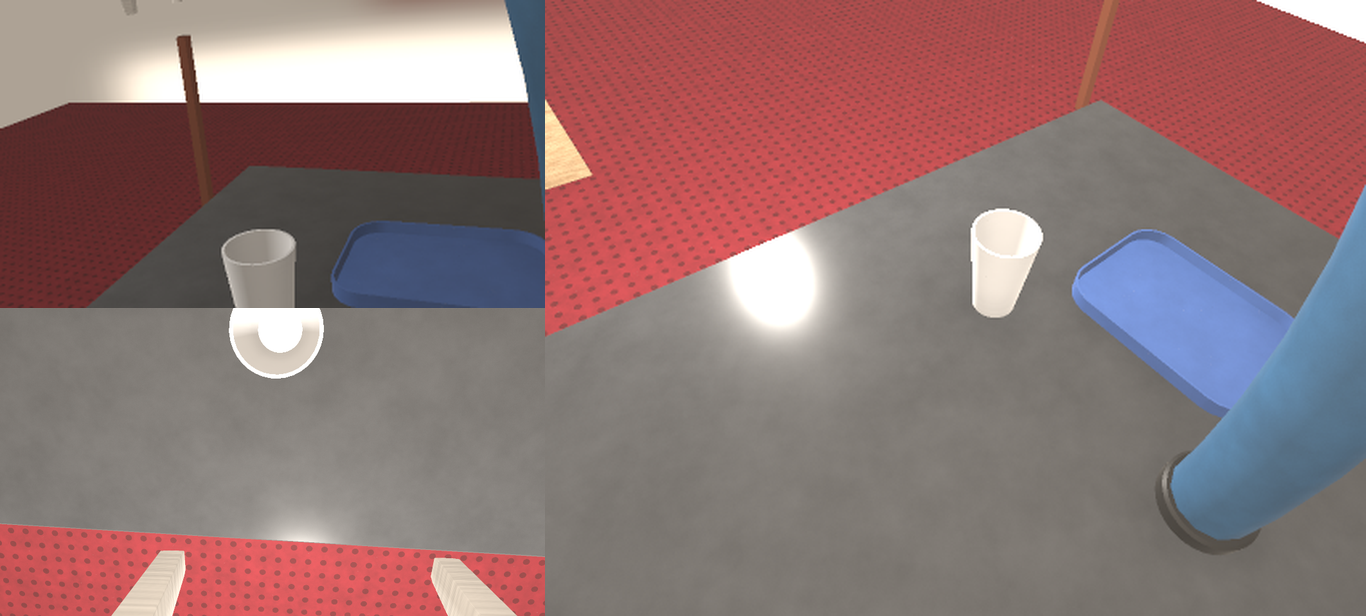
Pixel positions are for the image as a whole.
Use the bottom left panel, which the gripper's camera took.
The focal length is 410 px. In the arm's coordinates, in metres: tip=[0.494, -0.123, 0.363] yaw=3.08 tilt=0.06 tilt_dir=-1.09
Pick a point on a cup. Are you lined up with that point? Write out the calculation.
Cup: pixel (276, 339)
Where the gripper would land: (296, 387)
Gap right in the picture ≈ -0.023 m
Gap up in the picture ≈ 0.051 m
Picture right, in the arm's axes = (cos(yaw), sin(yaw)) = (cos(3.08), sin(3.08)) = (-0.998, 0.062)
Picture up, in the arm's axes = (-sin(yaw), cos(yaw)) = (-0.062, -0.998)
Move = gap right × picture right + gap up × picture up = -0.023 × (-0.998, 0.062) + 0.051 × (-0.062, -0.998) = (0.020, -0.052) m
Target = tip + move = (0.494, -0.123) + (0.020, -0.052) = (0.514, -0.175) m
Length of the move = √(0.020² + (-0.052)²) = 0.056 m
Lined up (within 0.02 m)? 0.056 ≥ 0.02, so no
